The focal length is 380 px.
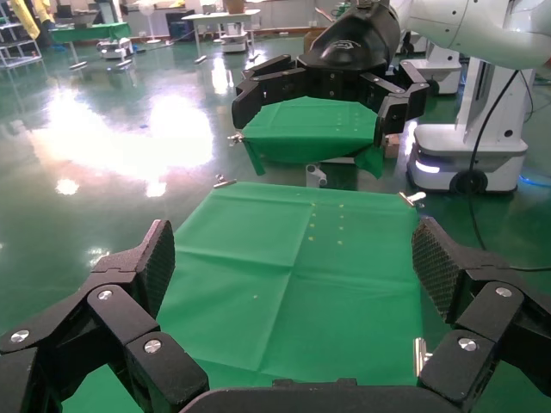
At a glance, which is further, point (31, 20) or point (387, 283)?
point (31, 20)

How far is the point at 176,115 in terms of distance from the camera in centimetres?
346.8

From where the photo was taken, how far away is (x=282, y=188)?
107.5 cm

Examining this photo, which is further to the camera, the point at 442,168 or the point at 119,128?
the point at 119,128

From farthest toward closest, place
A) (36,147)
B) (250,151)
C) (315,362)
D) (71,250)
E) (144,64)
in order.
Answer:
(144,64)
(36,147)
(71,250)
(250,151)
(315,362)

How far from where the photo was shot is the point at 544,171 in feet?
7.500

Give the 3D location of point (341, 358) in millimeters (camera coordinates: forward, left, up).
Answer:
(632, -111, -258)

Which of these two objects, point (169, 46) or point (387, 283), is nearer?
point (387, 283)

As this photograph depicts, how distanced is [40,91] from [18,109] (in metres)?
0.615

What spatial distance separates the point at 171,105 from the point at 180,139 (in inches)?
34.52

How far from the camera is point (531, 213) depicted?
190.2 cm

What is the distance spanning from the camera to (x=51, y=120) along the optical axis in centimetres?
337.6

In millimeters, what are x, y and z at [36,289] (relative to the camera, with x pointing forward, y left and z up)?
(1628, 1062, -370)

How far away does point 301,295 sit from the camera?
746mm

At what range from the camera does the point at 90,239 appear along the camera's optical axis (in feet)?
6.350

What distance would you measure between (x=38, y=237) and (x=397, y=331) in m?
1.953

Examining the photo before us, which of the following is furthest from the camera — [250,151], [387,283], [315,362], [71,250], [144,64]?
[144,64]

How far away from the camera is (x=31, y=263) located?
177.0cm

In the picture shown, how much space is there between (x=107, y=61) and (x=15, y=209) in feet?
12.837

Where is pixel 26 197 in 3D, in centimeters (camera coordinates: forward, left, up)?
(228.2, 154.8, 5.6)

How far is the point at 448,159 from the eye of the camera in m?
1.992

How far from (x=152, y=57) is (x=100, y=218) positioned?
13.728ft

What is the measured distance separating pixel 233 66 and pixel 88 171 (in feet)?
10.100
